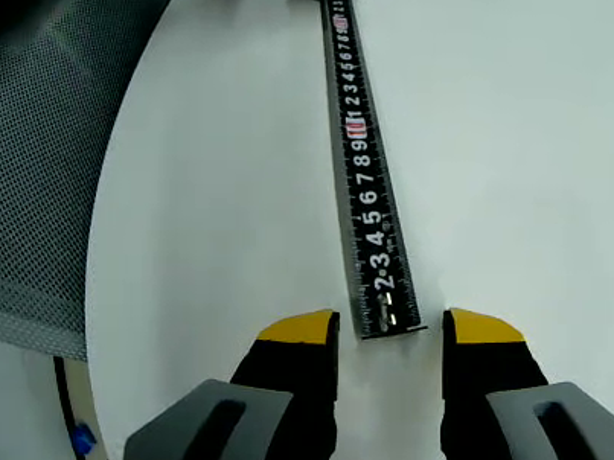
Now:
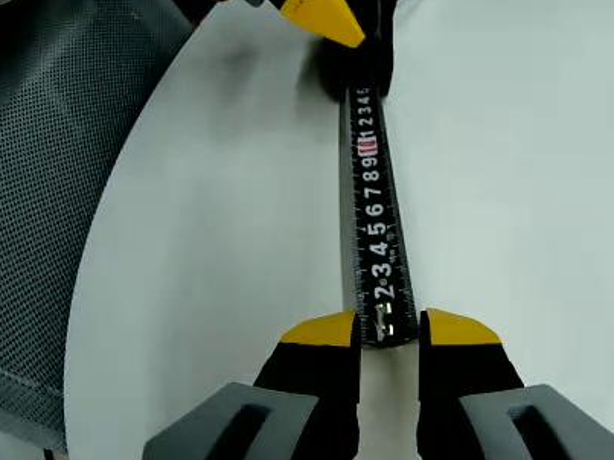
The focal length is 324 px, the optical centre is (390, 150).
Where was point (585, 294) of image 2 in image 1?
[545, 117]
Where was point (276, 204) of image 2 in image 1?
[284, 74]
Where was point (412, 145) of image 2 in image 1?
[386, 24]
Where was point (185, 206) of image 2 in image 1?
[204, 94]
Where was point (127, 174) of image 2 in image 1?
[145, 89]
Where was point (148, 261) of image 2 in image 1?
[174, 143]
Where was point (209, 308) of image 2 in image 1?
[234, 160]
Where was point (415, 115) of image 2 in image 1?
[386, 5]
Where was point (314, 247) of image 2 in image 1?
[319, 96]
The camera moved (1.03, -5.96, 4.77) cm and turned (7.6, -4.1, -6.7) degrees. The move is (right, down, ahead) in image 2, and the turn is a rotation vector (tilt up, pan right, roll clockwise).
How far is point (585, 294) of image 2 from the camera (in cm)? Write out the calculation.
Same point in image 1: (545, 117)
Lens distortion: too large to triangulate
Depth by eye ≈ 13.5 cm
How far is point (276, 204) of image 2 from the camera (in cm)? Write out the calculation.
Same point in image 1: (284, 74)
Lens distortion: too large to triangulate
Depth by eye ≈ 16.6 cm
